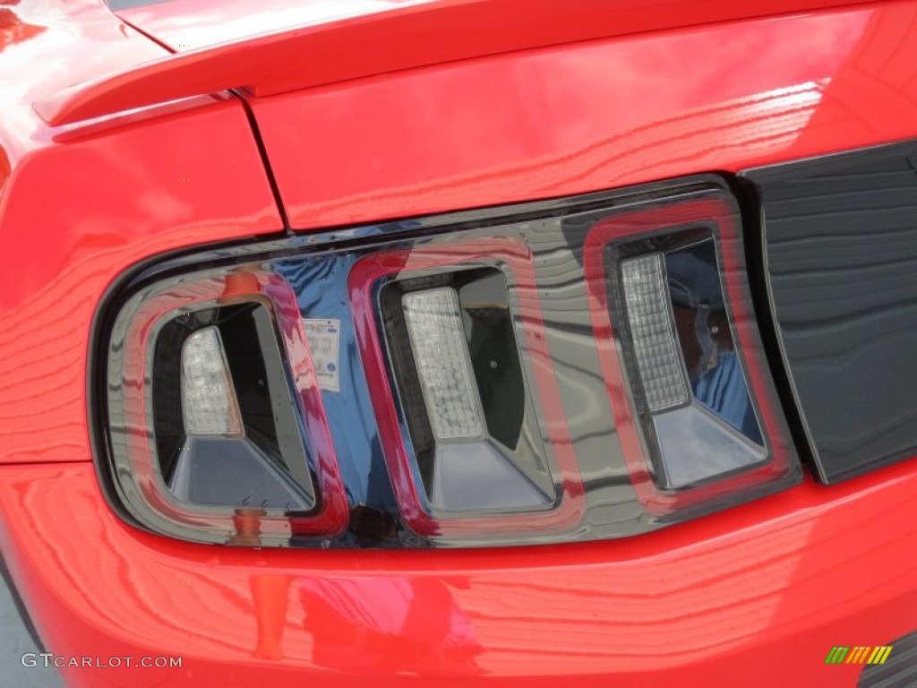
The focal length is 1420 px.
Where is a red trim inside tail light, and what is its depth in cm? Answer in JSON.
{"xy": [741, 331], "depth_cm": 89.6}
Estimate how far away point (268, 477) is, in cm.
87.6
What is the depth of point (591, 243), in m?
0.850
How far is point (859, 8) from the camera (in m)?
0.879
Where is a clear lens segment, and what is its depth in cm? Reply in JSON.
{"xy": [444, 362], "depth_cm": 85.9}
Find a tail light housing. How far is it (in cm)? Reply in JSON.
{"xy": [445, 380], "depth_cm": 86.2}
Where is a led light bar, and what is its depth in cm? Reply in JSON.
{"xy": [654, 332], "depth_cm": 87.7}
